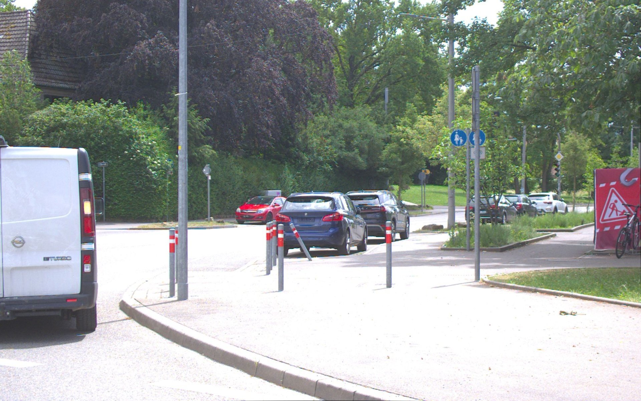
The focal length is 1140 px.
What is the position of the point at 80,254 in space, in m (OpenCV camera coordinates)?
(-2.33, 0.56, 11.19)

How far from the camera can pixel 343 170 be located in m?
76.2

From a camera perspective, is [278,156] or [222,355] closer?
[222,355]

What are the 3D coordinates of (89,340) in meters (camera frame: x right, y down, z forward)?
(-2.29, 1.43, 11.45)

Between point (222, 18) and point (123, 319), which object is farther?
point (222, 18)

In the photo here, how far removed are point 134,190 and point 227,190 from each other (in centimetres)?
765

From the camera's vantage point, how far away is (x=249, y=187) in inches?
2490

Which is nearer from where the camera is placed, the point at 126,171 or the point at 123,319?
the point at 123,319

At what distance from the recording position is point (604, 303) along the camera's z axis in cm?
1302

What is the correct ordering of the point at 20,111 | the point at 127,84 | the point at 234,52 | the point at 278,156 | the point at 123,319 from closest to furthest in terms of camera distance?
1. the point at 123,319
2. the point at 20,111
3. the point at 127,84
4. the point at 234,52
5. the point at 278,156

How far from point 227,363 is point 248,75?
54552 mm

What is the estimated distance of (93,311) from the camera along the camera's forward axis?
1110 centimetres

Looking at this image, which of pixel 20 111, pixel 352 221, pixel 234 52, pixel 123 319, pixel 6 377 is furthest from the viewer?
pixel 234 52

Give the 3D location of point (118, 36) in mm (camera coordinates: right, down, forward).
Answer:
(-11001, -8705, 62771)

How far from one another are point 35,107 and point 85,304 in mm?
46161

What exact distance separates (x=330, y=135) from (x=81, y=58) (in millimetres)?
19717

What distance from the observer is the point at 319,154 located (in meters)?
71.6

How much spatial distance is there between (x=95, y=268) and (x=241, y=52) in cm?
5034

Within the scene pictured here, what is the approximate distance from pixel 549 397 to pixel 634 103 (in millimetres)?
10189

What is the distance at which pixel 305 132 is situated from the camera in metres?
71.0

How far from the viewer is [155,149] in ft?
180

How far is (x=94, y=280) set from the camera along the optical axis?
11.1m

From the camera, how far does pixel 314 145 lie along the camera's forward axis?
71.9 metres
